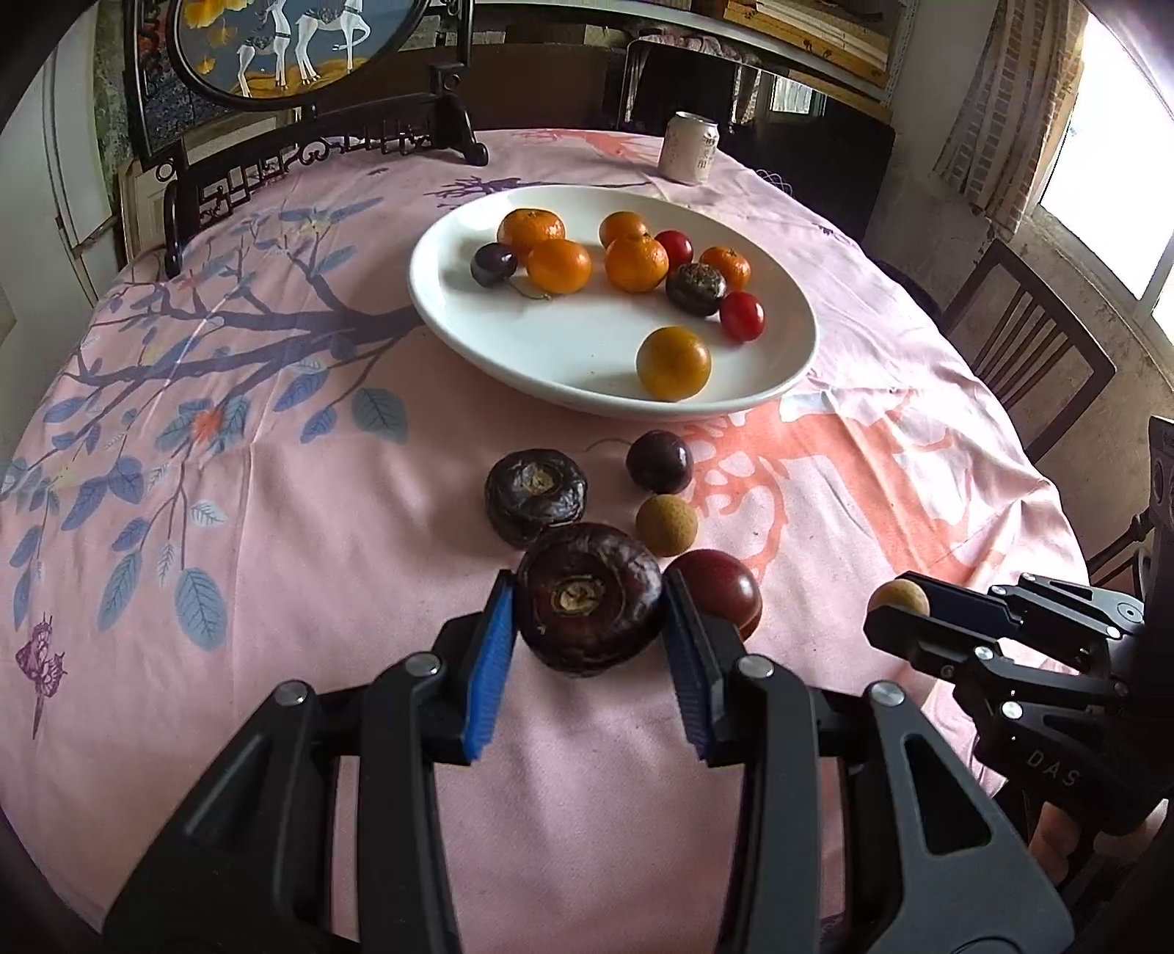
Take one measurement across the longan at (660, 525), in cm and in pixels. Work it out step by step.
Actual span ≈ 2.4 cm
Edge pixels: (635, 525), (698, 525)
Span in pixels = 698 - 635 = 63 px
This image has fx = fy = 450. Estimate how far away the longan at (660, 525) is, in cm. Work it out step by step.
Depth = focal length · actual span / span in pixels = 450 · 2.4 / 63 = 17.1 cm
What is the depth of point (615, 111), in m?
0.917
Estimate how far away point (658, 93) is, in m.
2.175
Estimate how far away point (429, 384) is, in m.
0.218
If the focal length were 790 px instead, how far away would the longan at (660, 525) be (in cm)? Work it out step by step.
Depth = focal length · actual span / span in pixels = 790 · 2.4 / 63 = 30.1 cm
